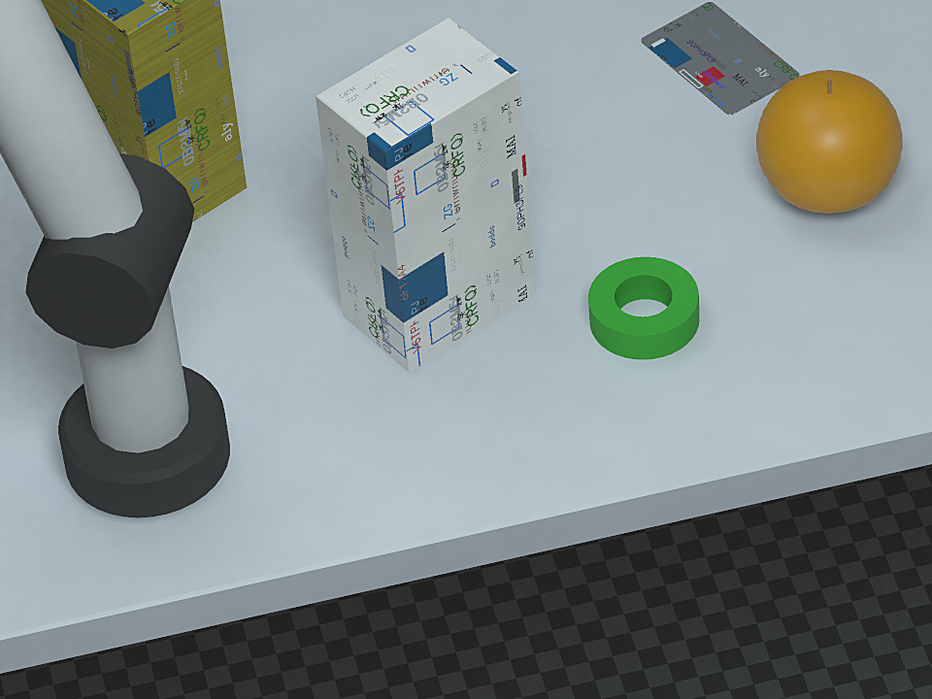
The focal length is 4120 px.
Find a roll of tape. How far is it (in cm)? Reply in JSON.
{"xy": [649, 329], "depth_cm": 224.9}
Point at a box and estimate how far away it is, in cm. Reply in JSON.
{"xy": [428, 193], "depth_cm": 218.7}
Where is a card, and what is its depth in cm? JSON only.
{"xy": [719, 57], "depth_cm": 242.4}
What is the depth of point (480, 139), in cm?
219.0
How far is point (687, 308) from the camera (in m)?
2.259
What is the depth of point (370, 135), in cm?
215.2
